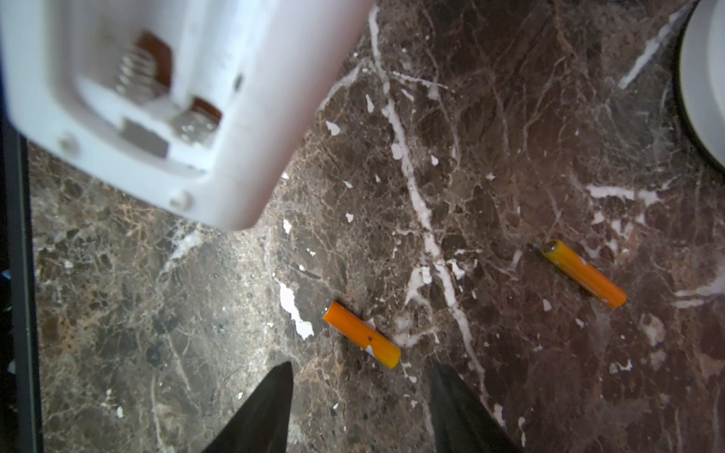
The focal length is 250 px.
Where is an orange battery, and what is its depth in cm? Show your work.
Position in the image: (338, 316)
Opposite edges: (328, 309), (398, 361)
Span in the image = √((398 - 328)² + (361 - 309)²) = 87 px
True span ≈ 4.2 cm
Depth = focal length × true span / span in the image = 250 × 4.2 / 87 = 12.1 cm
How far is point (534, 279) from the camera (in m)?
0.137
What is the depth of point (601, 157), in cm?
13.7
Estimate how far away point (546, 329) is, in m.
0.137
